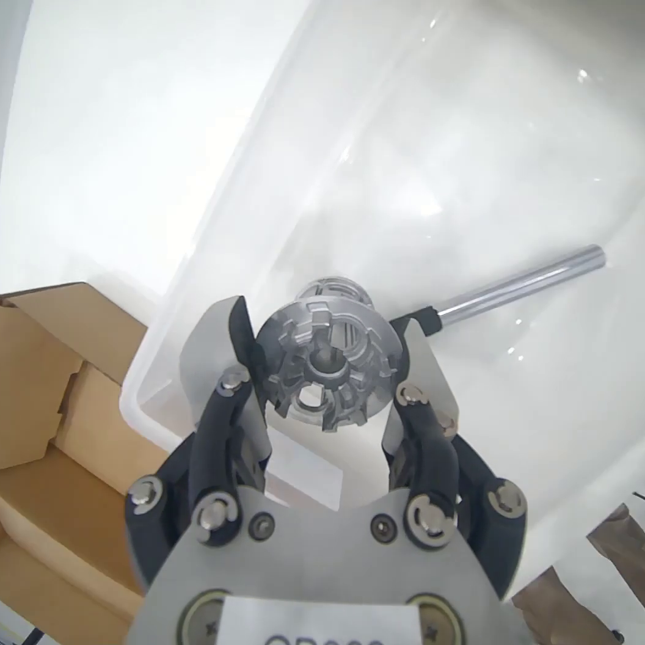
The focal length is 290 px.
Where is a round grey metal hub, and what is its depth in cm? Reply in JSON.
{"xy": [329, 366], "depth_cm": 11.9}
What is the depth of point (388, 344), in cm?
11.2
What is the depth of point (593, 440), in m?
0.211
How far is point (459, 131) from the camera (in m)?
0.166
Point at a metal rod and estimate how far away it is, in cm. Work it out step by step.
Pixel: (524, 280)
Edge pixels: (439, 316), (605, 253)
Size in the image = √((605 − 439)² + (316 − 253)²) = 178 px
Physical size ≈ 10.5 cm
Distance from the camera = focal length × physical size ÷ size in the image = 290 × 10.5 ÷ 178 = 17.1 cm
